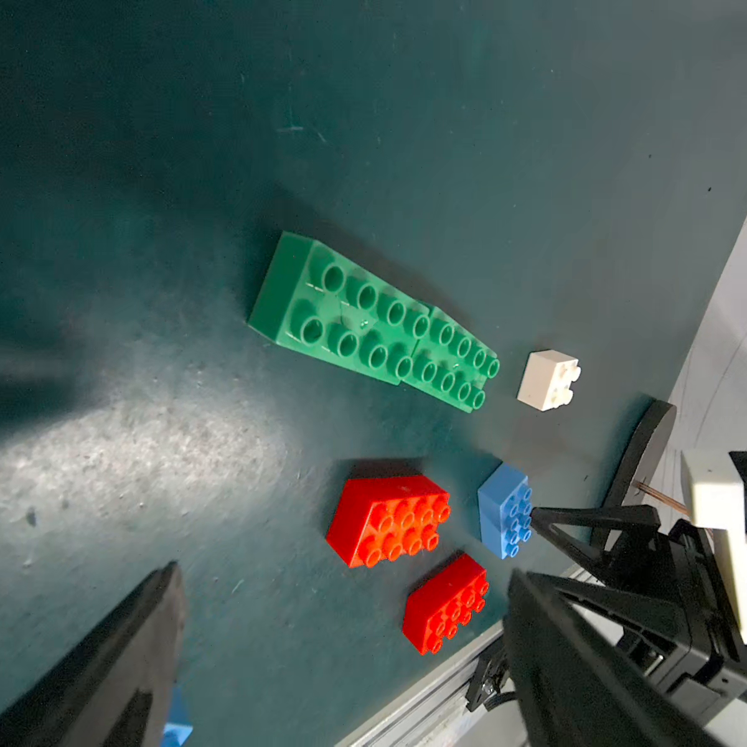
How long is the blue brick @ (x=504, y=493) at its longest point? Answer in inches. Tell me briefly.
Around 2.5 inches long.
So how far away from us is the green brick @ (x=330, y=312) in this picture? Answer in inches. Tell me briefly.
Approximately 5.2 inches.
width of the green brick @ (x=330, y=312)? Answer in inches. Answer in a sentence.
My estimate is 1.2 inches.
the blue brick @ (x=504, y=493) how wide
Answer in inches. Answer in a sentence.
That'd be about 1.5 inches.
Range to the blue brick @ (x=504, y=493)? Answer in inches. Tell me briefly.
Close to 11.1 inches.
